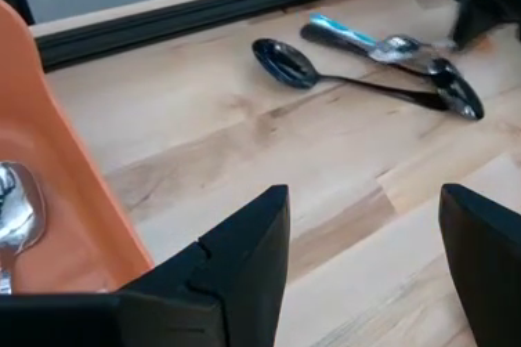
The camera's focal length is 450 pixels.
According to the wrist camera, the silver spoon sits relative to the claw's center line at 3.7 inches down.
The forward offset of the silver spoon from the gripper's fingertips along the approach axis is 5.9 inches.
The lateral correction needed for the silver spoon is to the left.
